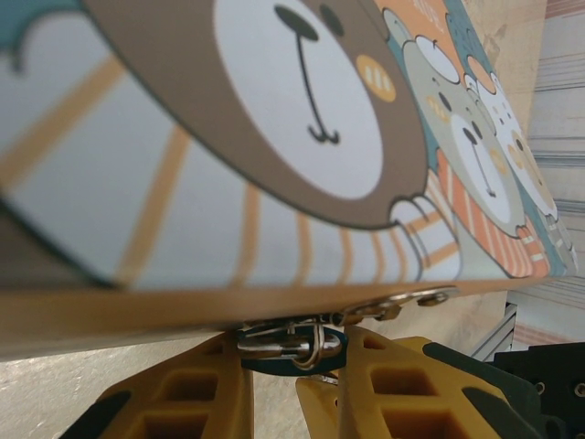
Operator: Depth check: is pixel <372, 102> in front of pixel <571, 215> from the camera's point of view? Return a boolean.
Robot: True
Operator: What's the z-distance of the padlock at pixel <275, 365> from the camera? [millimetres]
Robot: Approx. 73 mm
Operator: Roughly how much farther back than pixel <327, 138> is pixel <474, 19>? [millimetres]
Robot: Approx. 283 mm
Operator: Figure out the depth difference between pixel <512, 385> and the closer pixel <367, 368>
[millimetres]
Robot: Approx. 43 mm
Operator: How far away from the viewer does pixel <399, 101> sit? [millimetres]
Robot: Approx. 67 mm
